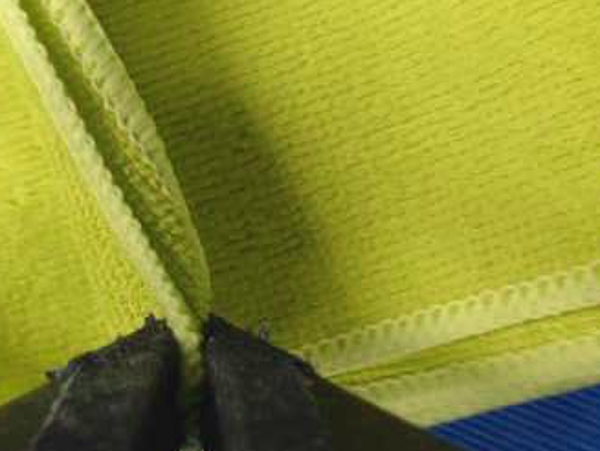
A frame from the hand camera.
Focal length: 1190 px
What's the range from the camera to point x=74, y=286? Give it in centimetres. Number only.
17.0

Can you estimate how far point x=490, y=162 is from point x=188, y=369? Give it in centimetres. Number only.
5.6

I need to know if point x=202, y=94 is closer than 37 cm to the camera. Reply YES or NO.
YES

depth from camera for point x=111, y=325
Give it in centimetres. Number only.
16.8

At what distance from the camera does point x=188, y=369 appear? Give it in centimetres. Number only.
13.6

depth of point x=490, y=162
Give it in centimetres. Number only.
16.7

